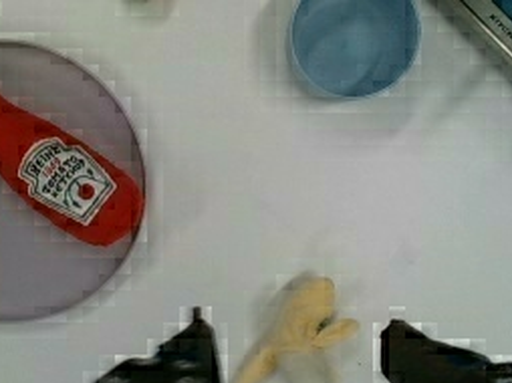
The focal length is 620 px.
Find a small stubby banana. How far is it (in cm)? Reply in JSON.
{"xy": [297, 341], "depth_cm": 56.9}
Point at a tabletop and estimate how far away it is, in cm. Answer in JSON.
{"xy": [398, 212], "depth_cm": 58.2}
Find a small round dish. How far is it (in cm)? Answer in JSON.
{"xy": [353, 47], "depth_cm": 57.3}
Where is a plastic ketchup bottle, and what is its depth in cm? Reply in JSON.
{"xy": [37, 174], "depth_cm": 51.7}
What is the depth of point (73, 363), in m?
0.573
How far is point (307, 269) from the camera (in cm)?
57.9
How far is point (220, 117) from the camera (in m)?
0.585
